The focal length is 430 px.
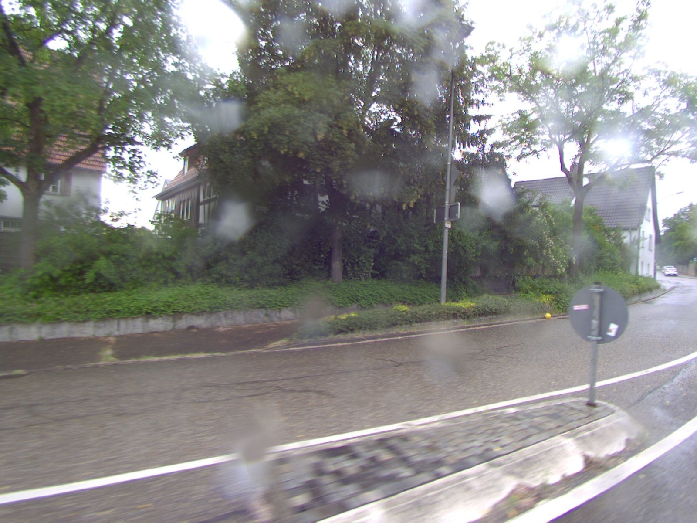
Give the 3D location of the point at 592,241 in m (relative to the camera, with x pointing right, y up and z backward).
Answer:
(16.53, 1.28, -28.70)

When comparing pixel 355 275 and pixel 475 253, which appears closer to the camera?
pixel 355 275

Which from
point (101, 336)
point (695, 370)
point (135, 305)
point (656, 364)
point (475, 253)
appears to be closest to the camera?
point (695, 370)

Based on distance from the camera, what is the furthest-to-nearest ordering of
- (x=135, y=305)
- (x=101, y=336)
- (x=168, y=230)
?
(x=168, y=230)
(x=135, y=305)
(x=101, y=336)

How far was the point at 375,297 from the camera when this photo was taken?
45.9ft

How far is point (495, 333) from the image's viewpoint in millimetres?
10301

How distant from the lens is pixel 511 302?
44.8 ft

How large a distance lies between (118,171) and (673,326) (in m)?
16.5

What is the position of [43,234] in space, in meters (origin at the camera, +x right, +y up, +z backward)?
(-7.94, 0.68, -11.37)

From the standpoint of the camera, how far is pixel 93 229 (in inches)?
436

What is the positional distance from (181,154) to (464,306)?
384 inches

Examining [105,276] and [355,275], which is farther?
[355,275]

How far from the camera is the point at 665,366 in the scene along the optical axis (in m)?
6.81

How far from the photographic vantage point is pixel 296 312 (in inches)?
485

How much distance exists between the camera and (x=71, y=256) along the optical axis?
34.4ft

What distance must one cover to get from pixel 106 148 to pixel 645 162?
71.5 ft

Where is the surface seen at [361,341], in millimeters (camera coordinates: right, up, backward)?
(311, -1787, -10014)

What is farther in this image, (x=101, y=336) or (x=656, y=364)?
(x=101, y=336)

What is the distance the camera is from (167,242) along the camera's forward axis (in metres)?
11.8

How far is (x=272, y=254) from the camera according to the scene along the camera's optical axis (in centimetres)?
1247

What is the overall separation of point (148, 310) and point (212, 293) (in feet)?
5.24

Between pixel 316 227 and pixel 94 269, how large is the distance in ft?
21.5

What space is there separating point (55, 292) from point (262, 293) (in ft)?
15.9
